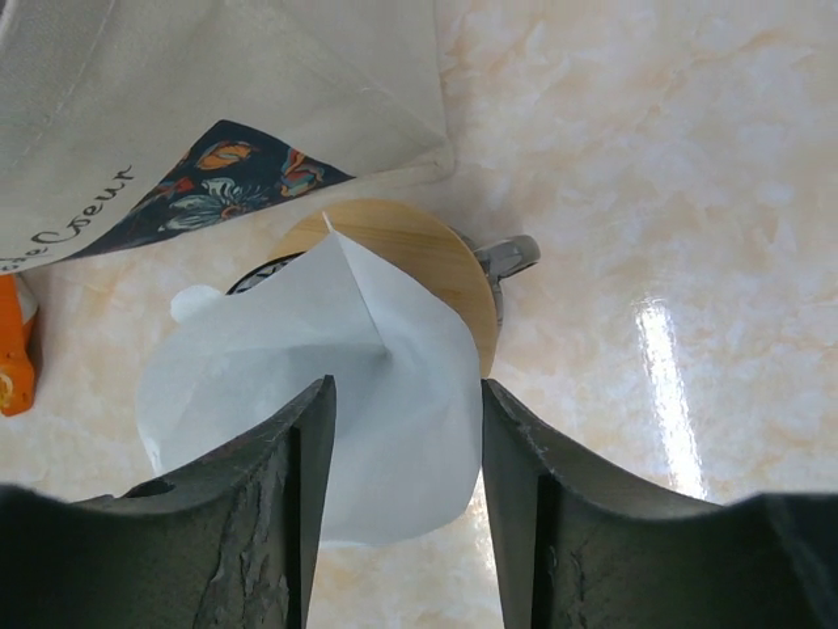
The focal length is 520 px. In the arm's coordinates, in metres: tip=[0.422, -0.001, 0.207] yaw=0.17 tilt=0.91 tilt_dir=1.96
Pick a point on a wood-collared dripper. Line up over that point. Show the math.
Wood-collared dripper: pixel (432, 256)
Going straight down, the gripper lands at: (416, 384)
Offset right in the image: about -0.011 m (as if seen from straight overhead; perspective puts the point's pixel right of the landing spot)
Offset up in the image: about 0.049 m
Image right, in the arm's axes = (cos(yaw), sin(yaw)) = (cos(0.17), sin(0.17)) = (0.986, 0.169)
Image up, in the arm's axes = (-sin(yaw), cos(yaw)) = (-0.169, 0.986)
Move = offset right * image right + offset up * image up = -0.011 * (0.986, 0.169) + 0.049 * (-0.169, 0.986) = (-0.019, 0.046) m
Goal = tip + move = (0.422, -0.001) + (-0.019, 0.046) = (0.403, 0.045) m
Length of the move = sqrt((-0.019)^2 + 0.046^2) = 0.050 m
Lined up before the move (within 0.02 m)? 0.050 >= 0.02, so no
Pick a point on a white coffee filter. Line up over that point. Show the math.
White coffee filter: pixel (269, 374)
Going straight down, the gripper lands at: (416, 384)
Offset right in the image: about -0.047 m
Offset up in the image: about 0.003 m
Image right, in the arm's axes = (cos(yaw), sin(yaw)) = (cos(0.17), sin(0.17)) = (0.986, 0.169)
Image up, in the arm's axes = (-sin(yaw), cos(yaw)) = (-0.169, 0.986)
Move = offset right * image right + offset up * image up = -0.047 * (0.986, 0.169) + 0.003 * (-0.169, 0.986) = (-0.047, -0.005) m
Goal = tip + move = (0.422, -0.001) + (-0.047, -0.005) = (0.375, -0.006) m
Length of the move = sqrt((-0.047)^2 + (-0.005)^2) = 0.047 m
Lined up before the move (within 0.02 m)? 0.047 >= 0.02, so no
